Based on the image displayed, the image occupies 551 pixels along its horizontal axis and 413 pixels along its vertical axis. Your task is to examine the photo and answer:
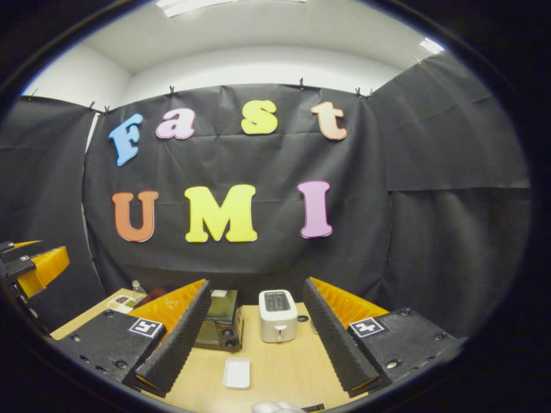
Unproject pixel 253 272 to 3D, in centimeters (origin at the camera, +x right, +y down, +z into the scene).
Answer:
(-9.9, 37.3, 85.8)

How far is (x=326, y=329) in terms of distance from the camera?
85 mm

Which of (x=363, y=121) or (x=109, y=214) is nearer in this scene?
(x=109, y=214)

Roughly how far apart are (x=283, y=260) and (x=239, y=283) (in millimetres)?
259

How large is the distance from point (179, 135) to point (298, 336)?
1.212 m

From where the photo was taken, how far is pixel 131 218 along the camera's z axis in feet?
2.493

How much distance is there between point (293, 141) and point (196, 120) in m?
0.547

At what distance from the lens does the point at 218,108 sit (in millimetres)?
863

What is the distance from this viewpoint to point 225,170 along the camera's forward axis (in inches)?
34.43

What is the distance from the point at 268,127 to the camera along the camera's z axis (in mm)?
904

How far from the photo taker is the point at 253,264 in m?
0.861

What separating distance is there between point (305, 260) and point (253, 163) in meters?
0.611

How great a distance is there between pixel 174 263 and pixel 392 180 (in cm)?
127.6

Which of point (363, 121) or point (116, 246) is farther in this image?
point (363, 121)

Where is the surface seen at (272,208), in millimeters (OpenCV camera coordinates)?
(-12, 11, 893)

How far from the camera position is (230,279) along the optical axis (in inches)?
33.15

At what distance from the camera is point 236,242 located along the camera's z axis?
86.6 cm

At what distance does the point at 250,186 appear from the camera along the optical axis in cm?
89.2

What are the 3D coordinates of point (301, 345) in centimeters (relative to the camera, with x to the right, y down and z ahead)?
(11.6, 55.3, 47.5)

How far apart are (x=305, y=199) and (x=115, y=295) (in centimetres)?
117.9
